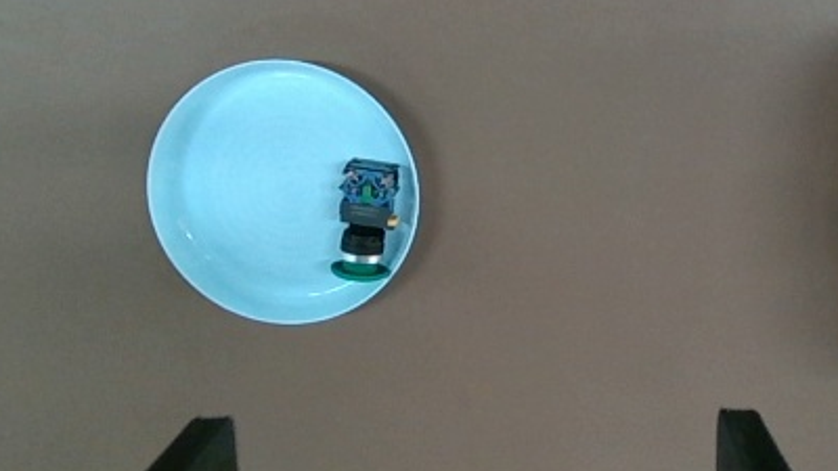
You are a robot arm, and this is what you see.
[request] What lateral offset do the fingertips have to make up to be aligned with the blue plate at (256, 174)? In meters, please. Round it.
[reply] Roughly 0.18 m left for the blue plate at (256, 174).
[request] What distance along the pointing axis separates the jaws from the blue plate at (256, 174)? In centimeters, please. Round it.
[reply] That'd be 40 cm.
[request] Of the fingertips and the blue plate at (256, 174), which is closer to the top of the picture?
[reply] The blue plate at (256, 174) is closer to the top edge than the fingertips.
